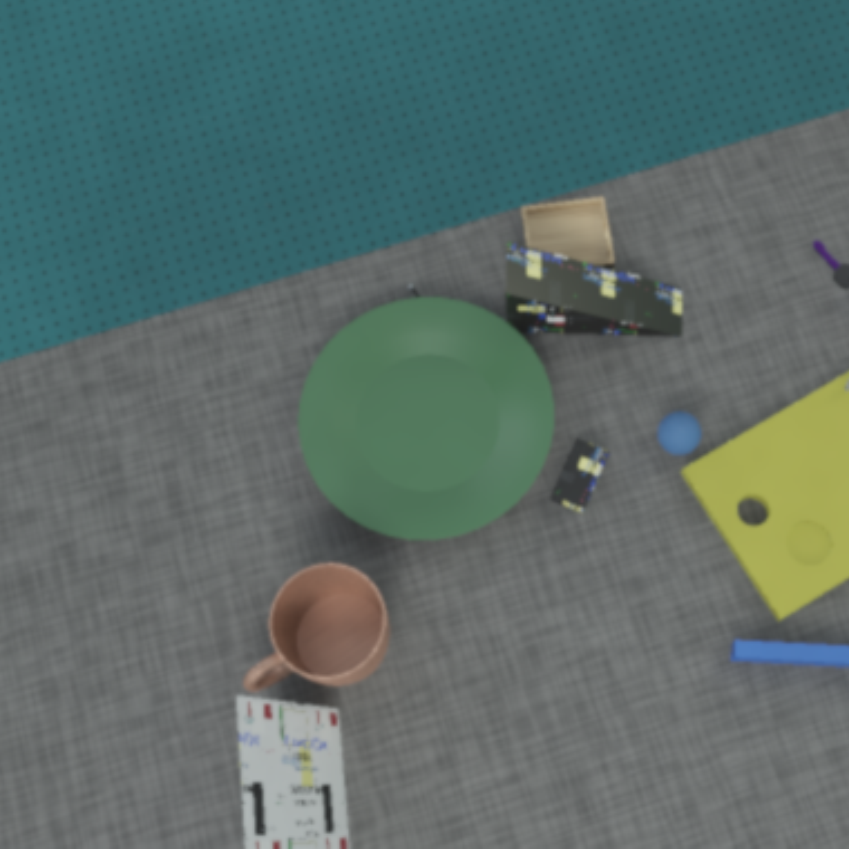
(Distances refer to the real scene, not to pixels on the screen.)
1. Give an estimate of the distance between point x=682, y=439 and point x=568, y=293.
0.15 m
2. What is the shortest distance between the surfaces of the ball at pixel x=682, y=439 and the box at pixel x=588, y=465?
0.04 m
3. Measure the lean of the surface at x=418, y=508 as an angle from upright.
68°
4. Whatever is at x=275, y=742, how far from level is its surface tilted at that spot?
70°
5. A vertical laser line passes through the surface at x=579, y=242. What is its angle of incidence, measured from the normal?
0°
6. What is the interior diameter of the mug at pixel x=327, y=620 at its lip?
0.08 m
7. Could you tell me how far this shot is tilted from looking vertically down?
19°
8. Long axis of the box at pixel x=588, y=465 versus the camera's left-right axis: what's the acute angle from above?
65°
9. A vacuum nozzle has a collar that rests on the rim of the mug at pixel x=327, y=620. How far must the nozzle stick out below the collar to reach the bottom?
0.08 m
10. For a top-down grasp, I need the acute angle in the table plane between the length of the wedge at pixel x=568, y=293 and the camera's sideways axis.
3°
